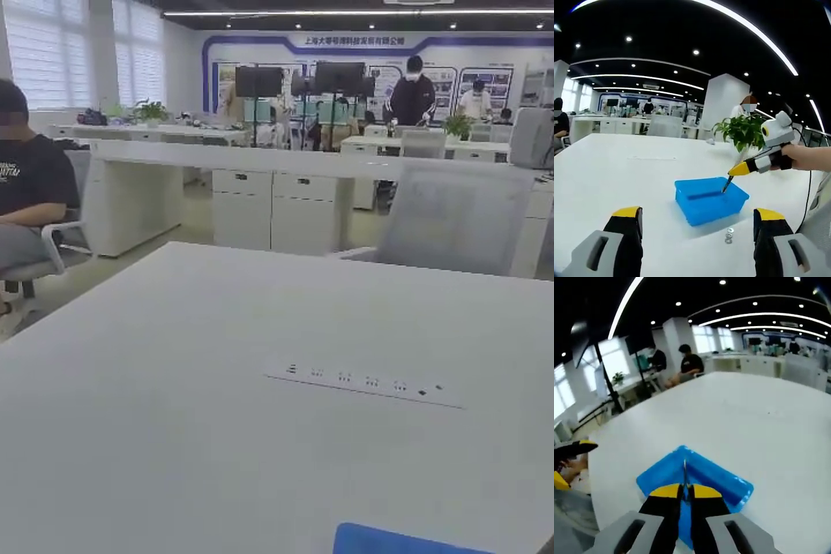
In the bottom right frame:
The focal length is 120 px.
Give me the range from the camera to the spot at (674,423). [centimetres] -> 44.4 centimetres
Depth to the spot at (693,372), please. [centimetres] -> 205.9 centimetres
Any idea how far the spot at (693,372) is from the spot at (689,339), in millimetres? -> 2254 millimetres
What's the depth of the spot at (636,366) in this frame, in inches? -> 67.6 inches
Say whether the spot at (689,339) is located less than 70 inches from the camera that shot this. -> no
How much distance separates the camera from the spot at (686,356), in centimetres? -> 210.3 centimetres
